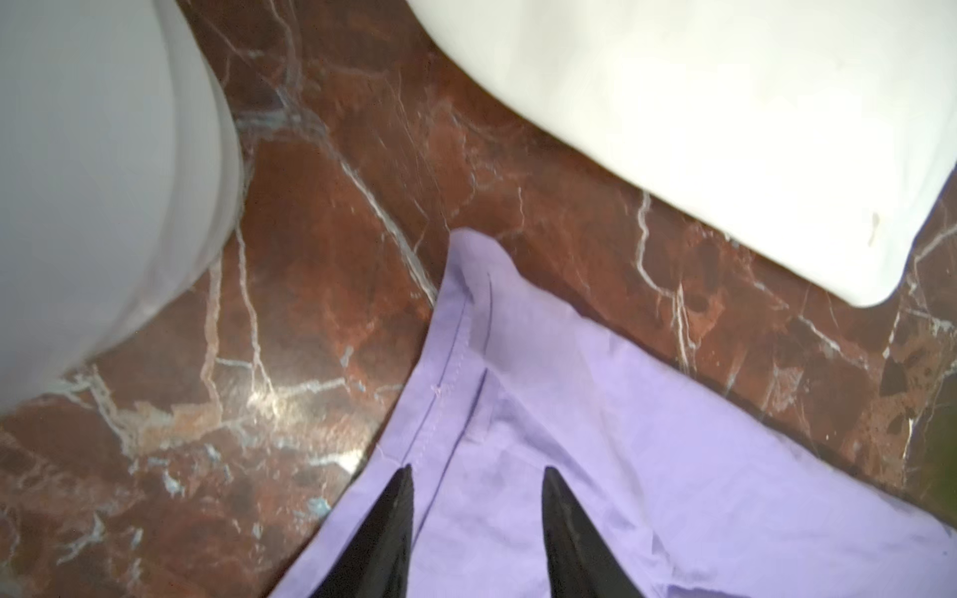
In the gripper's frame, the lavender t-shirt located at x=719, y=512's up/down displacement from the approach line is one hundred seven millimetres down.
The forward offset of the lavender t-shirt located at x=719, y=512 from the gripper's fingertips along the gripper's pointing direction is sixty-one millimetres.
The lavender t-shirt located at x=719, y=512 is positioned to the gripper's right.
